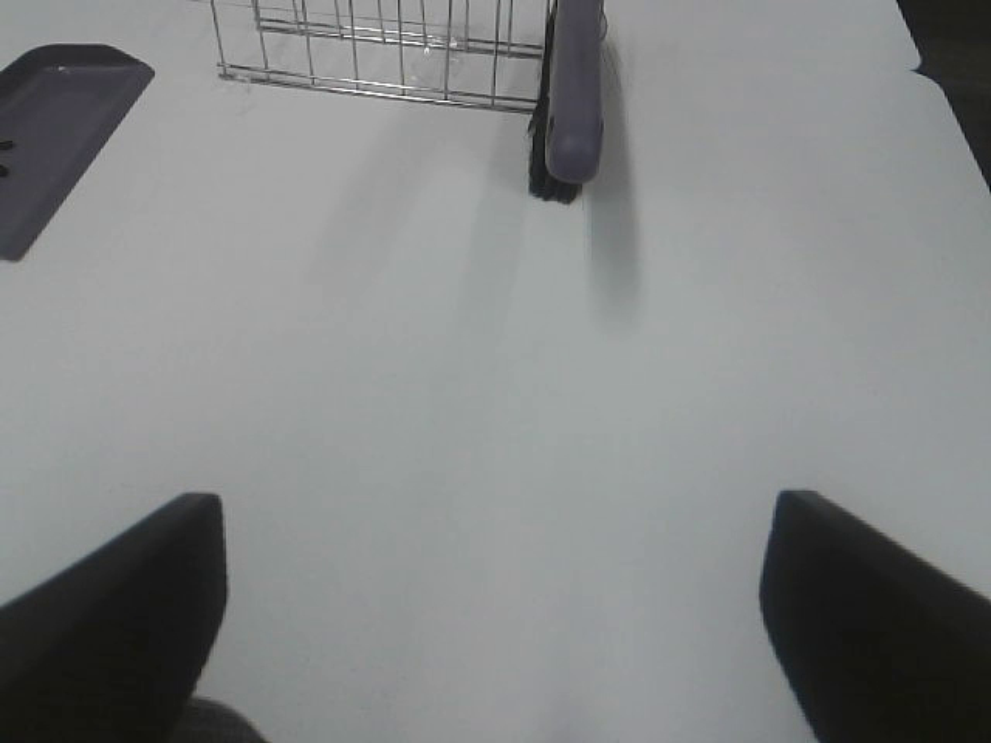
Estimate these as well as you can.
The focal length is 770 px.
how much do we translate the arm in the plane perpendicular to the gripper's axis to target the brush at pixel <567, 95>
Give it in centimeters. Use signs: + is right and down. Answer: (4.3, -5.0)
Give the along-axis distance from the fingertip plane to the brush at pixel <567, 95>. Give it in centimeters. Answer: 31.7
